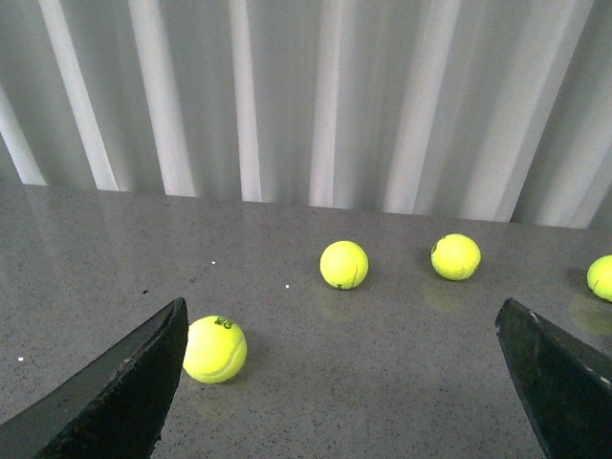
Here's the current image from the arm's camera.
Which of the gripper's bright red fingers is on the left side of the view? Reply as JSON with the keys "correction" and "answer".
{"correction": "The gripper's fingers are black, not bright red.", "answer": "A black finger is on the left side."}
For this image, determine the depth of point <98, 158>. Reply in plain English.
It's roughly 71.9 cm from the lens.
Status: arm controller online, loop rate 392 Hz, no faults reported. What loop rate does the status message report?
392 Hz
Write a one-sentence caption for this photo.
Tennis balls lie scattered on a dark speckled surface in front of a pale corrugated wall, seen between two black gripper fingers.
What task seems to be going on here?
The gripper seems to be about to pick up or collect tennis balls.
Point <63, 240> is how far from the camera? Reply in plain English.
Somewhere near 60.3 cm.
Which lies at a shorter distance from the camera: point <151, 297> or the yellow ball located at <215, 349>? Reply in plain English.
The yellow ball located at <215, 349> is closer.
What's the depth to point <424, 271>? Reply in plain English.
The camera is 58.7 cm from point <424, 271>.
